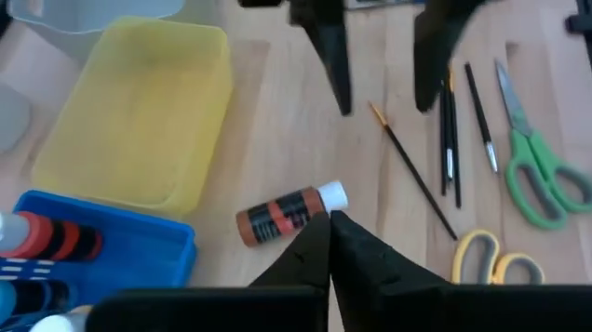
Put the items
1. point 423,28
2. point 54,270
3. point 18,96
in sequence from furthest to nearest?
point 18,96 > point 54,270 > point 423,28

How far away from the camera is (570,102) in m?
0.320

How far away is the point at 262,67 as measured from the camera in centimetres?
35.2

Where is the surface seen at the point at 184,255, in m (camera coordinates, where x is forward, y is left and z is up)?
(0.228, 0.085, -0.068)

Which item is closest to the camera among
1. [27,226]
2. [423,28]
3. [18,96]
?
[423,28]

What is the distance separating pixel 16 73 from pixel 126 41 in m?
0.166

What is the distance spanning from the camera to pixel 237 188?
302 mm

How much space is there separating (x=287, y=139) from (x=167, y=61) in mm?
169

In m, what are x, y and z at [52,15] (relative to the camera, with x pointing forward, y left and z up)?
(0.345, 0.278, 0.172)

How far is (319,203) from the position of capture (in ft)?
0.868

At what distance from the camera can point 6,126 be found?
31.6 centimetres

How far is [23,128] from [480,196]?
48.7 centimetres

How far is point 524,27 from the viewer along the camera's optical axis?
0.358 meters

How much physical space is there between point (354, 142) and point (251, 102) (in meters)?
0.121

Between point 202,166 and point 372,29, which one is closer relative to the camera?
point 202,166

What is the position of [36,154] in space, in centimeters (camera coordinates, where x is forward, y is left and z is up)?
(32.4, 27.9, 1.2)

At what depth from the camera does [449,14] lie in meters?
0.164

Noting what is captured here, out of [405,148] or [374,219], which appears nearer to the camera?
[374,219]

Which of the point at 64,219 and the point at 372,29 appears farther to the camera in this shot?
the point at 372,29

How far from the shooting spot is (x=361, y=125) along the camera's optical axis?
1.053 ft

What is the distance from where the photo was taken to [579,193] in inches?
11.20

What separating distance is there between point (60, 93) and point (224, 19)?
21.2cm

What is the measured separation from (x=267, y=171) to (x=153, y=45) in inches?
7.39
